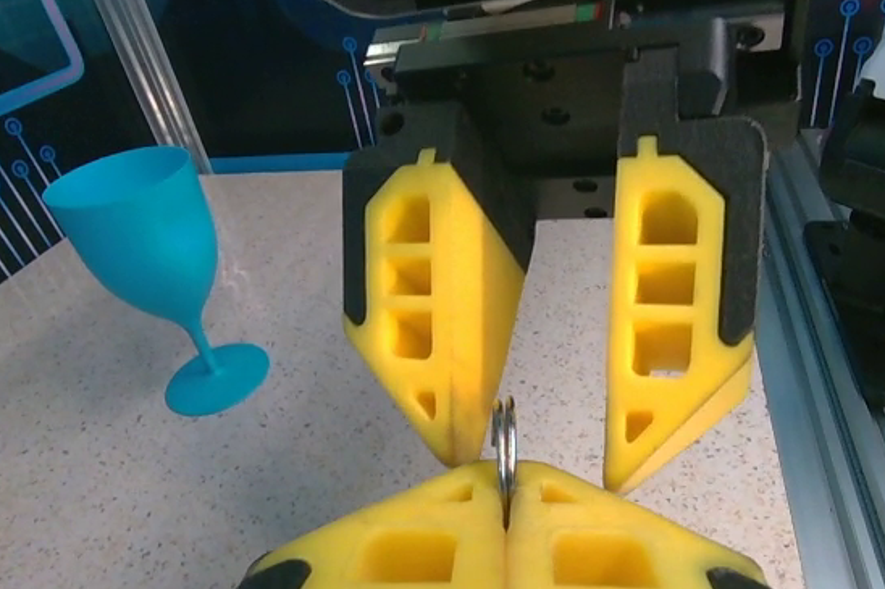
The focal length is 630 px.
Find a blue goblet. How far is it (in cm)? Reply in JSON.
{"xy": [131, 212], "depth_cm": 34.3}
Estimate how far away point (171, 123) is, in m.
0.816
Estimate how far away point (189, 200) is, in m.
0.372
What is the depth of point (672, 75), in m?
0.115
